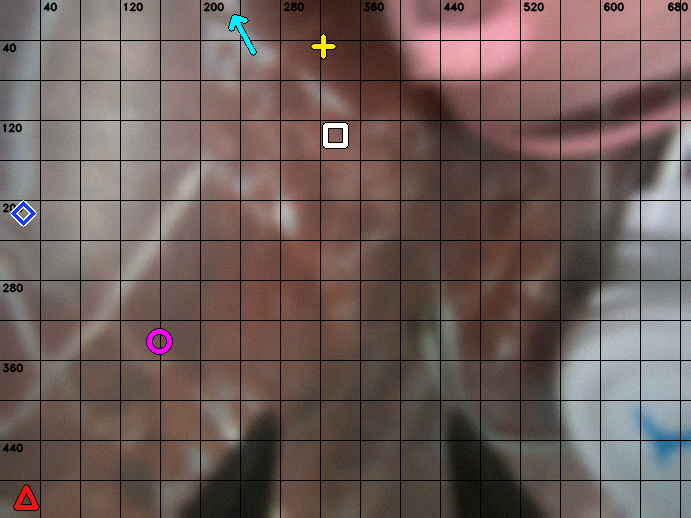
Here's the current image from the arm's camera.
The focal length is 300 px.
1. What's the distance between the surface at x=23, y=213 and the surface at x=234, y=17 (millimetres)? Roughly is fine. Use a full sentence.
Measured point to point, the surface at x=23, y=213 and the surface at x=234, y=17 are 90 millimetres apart.
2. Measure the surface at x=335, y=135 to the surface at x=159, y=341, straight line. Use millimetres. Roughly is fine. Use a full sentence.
The distance of the surface at x=335, y=135 from the surface at x=159, y=341 is about 102 millimetres.
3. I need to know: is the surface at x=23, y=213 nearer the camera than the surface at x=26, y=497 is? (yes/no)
Yes
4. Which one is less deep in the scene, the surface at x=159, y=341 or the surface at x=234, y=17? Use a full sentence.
Between the surface at x=159, y=341 and the surface at x=234, y=17, the lens is nearest to the surface at x=234, y=17.
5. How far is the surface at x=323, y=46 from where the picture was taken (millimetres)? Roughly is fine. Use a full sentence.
In this image, the depth of the surface at x=323, y=46 is roughly 107 millimetres.
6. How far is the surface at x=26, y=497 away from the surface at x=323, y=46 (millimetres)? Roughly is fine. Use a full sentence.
From the surface at x=26, y=497 to the surface at x=323, y=46 it is 200 millimetres.
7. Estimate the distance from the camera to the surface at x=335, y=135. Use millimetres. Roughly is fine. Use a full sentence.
The z-distance from the camera to the surface at x=335, y=135 is 117 millimetres.
